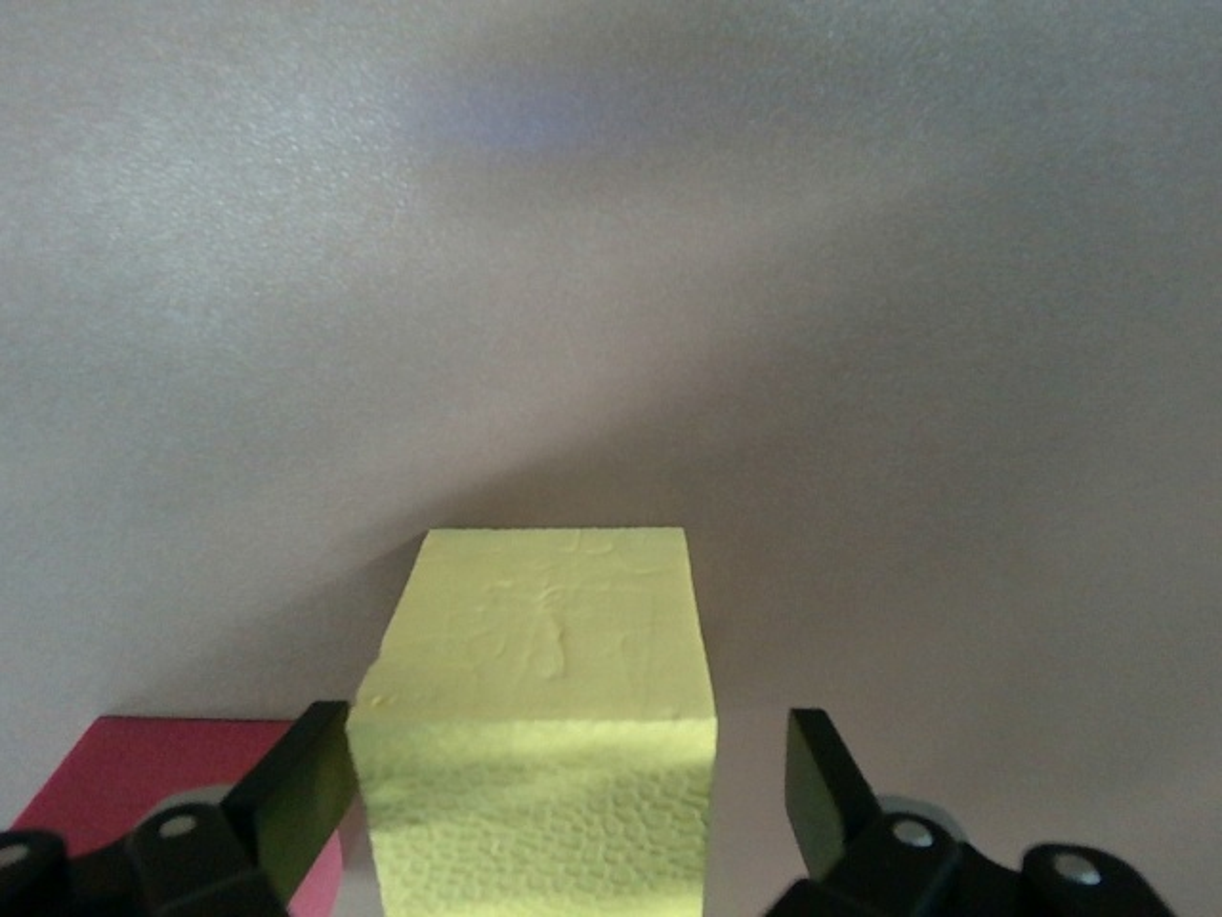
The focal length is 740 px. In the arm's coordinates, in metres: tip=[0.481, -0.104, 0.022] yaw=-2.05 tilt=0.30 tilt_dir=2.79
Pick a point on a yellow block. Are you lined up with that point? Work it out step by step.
Yellow block: pixel (531, 725)
Spot straight below the gripper: (570, 746)
Offset right in the picture ≈ -0.004 m
Offset up in the picture ≈ 0.036 m
Picture right, in the arm's axes = (cos(yaw), sin(yaw)) = (cos(-2.05), sin(-2.05)) = (-0.461, -0.887)
Picture up, in the arm's axes = (-sin(yaw), cos(yaw)) = (0.887, -0.461)
Move = offset right × picture right + offset up × picture up = -0.004 × (-0.461, -0.887) + 0.036 × (0.887, -0.461) = (0.034, -0.013) m
New position = tip + move = (0.481, -0.104) + (0.034, -0.013) = (0.515, -0.117) m
Distance to move = √(0.034² + (-0.013)²) = 0.036 m
Lined up (within 0.02 m)? 0.036 ≥ 0.02, so no
